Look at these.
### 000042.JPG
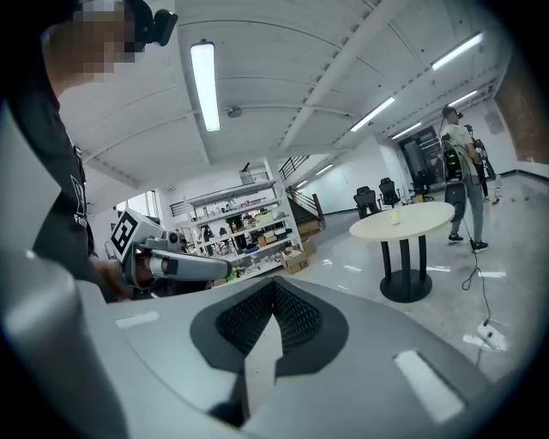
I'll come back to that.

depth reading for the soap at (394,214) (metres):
0.88
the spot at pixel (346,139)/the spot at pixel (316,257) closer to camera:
spot at pixel (316,257)
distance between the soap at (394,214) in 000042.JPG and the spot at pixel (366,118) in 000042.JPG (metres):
2.62
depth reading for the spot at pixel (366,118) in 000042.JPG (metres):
2.07
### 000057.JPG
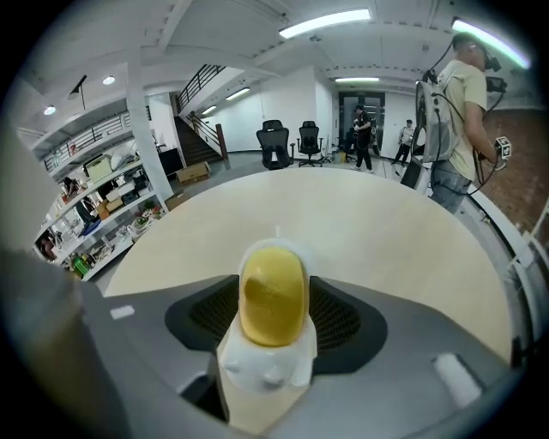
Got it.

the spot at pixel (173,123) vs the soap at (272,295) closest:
soap at (272,295)
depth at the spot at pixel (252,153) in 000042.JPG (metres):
3.17
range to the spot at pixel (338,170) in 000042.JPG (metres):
5.58
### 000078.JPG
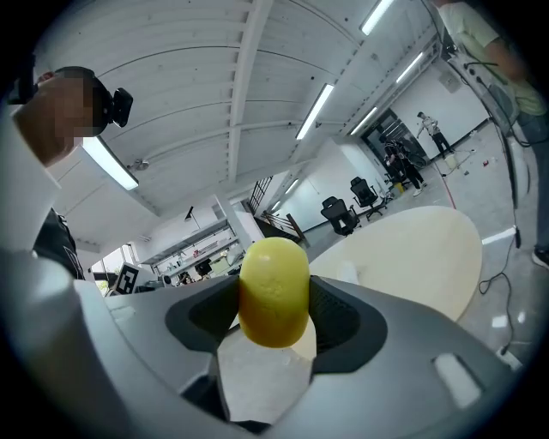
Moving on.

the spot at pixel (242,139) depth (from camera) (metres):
2.28
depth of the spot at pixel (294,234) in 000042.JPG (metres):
2.82
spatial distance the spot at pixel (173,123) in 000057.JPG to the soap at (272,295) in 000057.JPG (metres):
4.84
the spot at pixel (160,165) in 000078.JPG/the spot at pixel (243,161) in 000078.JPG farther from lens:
spot at pixel (243,161) in 000078.JPG
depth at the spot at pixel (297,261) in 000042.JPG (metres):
2.37
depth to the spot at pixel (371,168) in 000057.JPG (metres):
2.93
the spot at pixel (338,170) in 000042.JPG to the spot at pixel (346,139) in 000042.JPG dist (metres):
2.14
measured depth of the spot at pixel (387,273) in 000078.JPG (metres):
0.37
